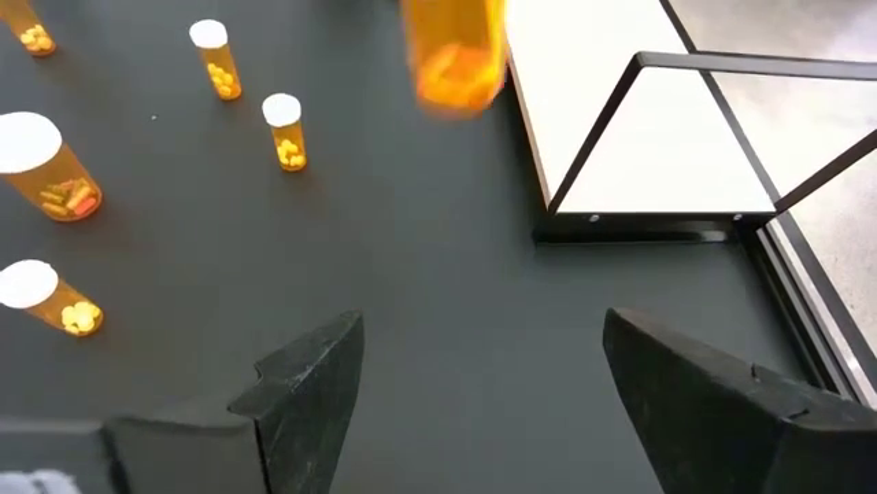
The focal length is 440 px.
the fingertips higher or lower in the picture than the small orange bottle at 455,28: lower
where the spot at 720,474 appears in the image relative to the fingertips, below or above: below
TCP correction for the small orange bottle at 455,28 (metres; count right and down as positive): (-0.005, -0.074)
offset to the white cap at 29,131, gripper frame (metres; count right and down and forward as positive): (-0.275, -0.027, +0.194)
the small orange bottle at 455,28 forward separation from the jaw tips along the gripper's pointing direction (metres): 0.079
